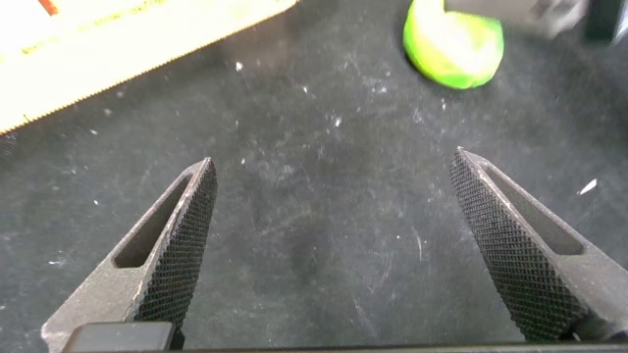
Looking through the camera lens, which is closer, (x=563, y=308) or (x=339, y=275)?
(x=563, y=308)

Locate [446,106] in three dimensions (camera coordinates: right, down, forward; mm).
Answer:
(122, -61, 278)

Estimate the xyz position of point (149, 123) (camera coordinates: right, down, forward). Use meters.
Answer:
(-0.117, -0.039, 0.234)

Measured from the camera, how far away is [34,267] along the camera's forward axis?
20.1cm

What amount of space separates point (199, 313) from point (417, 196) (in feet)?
0.596

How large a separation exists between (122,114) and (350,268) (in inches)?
8.00

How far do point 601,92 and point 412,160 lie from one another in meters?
0.219

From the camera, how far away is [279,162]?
0.796 ft

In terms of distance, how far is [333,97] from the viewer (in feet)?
0.862

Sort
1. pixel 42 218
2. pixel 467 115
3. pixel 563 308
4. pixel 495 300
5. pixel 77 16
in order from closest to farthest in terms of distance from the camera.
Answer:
1. pixel 563 308
2. pixel 77 16
3. pixel 42 218
4. pixel 495 300
5. pixel 467 115

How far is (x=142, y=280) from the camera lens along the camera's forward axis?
0.072m

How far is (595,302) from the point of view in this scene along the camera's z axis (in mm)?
62

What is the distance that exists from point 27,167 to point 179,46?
0.134 metres

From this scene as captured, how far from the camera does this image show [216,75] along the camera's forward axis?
0.825ft

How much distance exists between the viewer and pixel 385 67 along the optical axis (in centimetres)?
27.7

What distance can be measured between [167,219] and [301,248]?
0.487 ft

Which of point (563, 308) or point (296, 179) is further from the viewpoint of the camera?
point (296, 179)

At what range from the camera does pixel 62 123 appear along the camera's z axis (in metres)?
0.225

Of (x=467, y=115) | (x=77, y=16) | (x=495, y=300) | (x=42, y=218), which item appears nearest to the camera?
(x=77, y=16)

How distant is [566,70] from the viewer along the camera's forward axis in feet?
1.011

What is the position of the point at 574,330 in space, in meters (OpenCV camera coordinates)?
(0.055, 0.032, 0.064)

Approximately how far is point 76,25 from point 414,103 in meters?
0.244
